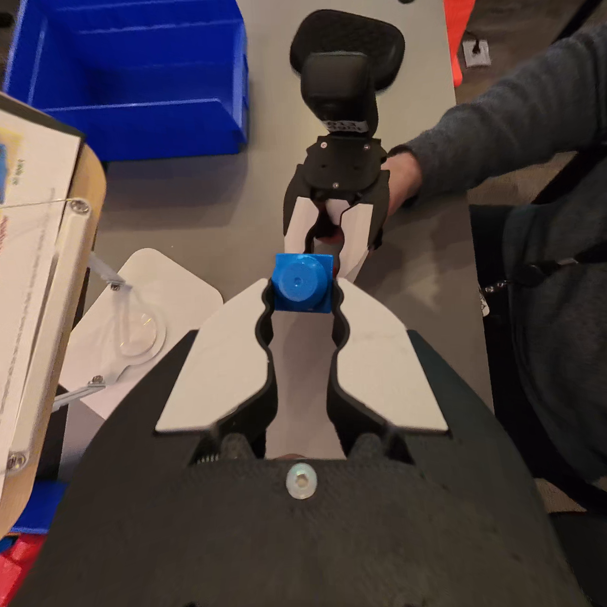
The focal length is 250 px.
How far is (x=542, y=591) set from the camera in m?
0.038

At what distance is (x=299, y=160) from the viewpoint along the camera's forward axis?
40.7cm

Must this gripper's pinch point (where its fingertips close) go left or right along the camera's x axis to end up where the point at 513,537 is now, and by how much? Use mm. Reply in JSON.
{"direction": "right", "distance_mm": 37}

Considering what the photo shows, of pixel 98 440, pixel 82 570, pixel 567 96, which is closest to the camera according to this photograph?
pixel 82 570

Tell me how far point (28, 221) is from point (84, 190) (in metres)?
0.053

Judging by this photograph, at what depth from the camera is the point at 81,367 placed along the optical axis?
1.173 ft

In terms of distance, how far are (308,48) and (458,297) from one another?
1.539 feet

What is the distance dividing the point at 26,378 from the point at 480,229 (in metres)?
0.589

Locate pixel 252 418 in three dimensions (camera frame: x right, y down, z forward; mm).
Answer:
(-14, 31, 69)

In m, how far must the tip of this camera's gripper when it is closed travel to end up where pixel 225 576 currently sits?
0.117

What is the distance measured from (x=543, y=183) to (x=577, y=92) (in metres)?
1.248

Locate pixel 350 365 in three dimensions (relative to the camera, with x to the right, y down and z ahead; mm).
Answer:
(14, 19, 78)

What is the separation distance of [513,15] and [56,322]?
233.0 centimetres

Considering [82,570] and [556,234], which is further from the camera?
[556,234]

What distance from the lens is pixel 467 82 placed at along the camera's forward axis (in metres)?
1.294

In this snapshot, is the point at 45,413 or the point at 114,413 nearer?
the point at 114,413

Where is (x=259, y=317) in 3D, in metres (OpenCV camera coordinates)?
(-0.017, 0.006, 0.098)

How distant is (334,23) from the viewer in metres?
0.427

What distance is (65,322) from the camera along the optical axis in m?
0.209

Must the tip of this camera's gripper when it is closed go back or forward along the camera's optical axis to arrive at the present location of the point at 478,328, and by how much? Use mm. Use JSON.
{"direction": "forward", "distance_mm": 207}

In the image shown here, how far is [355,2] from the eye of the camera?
45.7 cm

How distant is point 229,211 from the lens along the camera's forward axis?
39.6cm

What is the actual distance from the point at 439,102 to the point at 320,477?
55.8 cm

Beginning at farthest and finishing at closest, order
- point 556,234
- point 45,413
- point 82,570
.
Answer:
point 556,234 > point 45,413 > point 82,570

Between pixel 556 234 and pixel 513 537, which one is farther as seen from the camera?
pixel 556 234

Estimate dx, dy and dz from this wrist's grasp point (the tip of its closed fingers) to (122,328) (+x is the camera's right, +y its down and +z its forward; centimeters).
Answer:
(-25.4, 4.5, 21.5)

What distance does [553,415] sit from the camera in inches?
13.54
